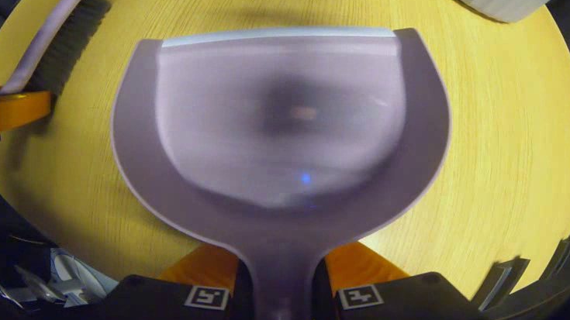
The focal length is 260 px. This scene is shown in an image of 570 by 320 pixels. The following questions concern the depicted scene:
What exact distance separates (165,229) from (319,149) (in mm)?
128

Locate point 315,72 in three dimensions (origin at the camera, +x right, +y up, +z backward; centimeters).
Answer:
(2.0, 6.5, -15.3)

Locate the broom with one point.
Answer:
(43, 39)

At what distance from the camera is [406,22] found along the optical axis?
0.564ft

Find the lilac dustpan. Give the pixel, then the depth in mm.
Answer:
(280, 113), 156 mm

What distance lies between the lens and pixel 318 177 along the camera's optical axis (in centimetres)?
15.3

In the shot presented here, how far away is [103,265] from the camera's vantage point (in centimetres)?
16.2

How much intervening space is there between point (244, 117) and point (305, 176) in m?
0.058

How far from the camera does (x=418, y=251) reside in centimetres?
16.5

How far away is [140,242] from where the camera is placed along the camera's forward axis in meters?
0.163

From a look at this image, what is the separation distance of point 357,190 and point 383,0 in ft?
0.637

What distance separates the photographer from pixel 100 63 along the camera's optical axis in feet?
0.546

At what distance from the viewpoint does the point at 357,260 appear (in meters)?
0.104

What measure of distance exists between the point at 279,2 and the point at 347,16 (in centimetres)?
6.1

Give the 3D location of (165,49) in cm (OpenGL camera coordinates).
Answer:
(-8.8, 8.7, -14.8)

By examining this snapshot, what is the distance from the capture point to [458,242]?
0.165 meters
